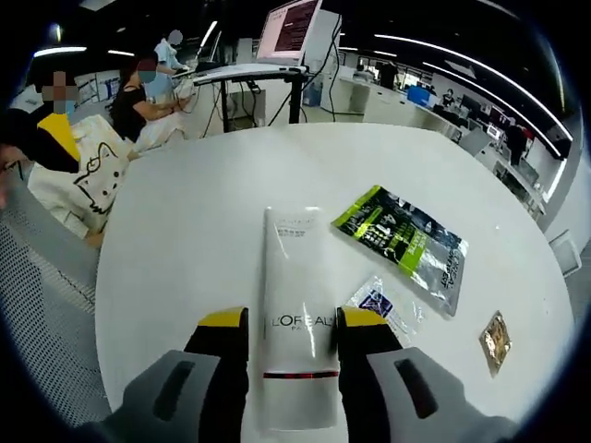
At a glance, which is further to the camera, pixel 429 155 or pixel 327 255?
pixel 429 155

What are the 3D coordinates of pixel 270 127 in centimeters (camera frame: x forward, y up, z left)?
(38.2, 20.2, 4.8)

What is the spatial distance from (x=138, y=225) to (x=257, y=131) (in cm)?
28.7

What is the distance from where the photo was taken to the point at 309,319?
10.1 centimetres

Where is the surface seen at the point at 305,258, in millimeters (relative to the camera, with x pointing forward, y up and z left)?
(142, -27, -9)

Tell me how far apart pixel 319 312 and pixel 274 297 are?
0.030 metres

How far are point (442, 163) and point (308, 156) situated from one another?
0.371 m

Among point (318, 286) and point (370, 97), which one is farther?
point (370, 97)

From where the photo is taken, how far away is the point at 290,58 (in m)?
0.363

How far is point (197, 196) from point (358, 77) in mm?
4081

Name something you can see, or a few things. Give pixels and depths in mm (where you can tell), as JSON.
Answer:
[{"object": "round white table", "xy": [185, 231], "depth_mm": 174}, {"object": "mesh chair", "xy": [42, 277]}, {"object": "green sachet pack", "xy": [402, 235], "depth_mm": 186}, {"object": "gold sachet", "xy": [496, 341]}, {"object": "small clear sachet", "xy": [383, 305]}]

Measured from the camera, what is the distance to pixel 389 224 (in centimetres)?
19.7

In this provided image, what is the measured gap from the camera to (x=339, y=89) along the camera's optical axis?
2.776 meters

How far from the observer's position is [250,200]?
212 mm

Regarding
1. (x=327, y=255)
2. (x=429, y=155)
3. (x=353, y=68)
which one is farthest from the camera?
(x=353, y=68)

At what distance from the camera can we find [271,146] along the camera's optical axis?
313 millimetres

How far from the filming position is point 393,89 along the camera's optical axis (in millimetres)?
3099

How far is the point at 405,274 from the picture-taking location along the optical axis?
0.514 feet
